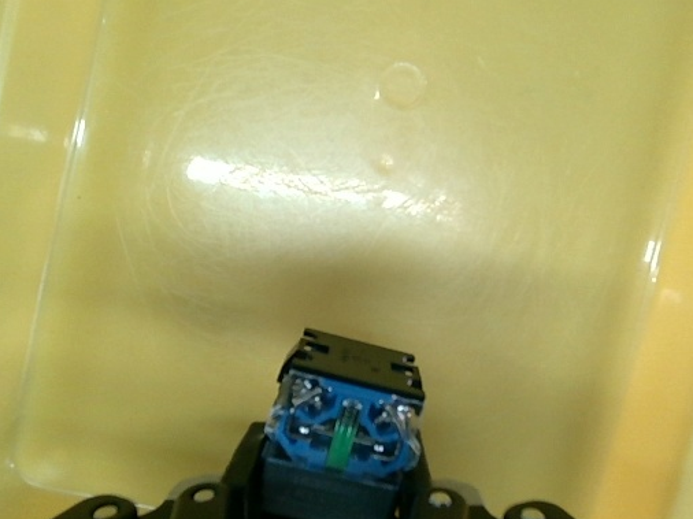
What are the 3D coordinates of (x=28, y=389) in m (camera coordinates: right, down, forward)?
(-0.114, 0.046, 0.193)

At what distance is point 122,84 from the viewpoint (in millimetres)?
189

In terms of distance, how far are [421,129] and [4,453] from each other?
0.187m

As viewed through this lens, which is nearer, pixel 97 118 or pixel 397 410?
pixel 397 410

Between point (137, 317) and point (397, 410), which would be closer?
point (397, 410)

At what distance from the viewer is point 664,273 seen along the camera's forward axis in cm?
19.1

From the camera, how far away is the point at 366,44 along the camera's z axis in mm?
189

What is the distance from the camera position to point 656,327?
191mm

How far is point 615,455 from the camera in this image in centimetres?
19.4

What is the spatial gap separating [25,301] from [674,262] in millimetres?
233

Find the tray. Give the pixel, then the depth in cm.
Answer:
(384, 167), 19.1 cm

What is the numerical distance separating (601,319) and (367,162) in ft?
0.346

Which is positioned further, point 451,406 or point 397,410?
point 451,406

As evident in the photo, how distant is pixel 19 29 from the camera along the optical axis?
0.164 meters

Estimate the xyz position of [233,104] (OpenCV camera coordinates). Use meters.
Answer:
(-0.040, -0.055, 0.190)

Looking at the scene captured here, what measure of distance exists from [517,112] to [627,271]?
2.86 inches

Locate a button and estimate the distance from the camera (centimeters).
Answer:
(341, 430), 13.1 centimeters

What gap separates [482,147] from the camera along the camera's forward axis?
0.191m

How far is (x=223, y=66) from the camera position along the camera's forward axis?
0.189 metres
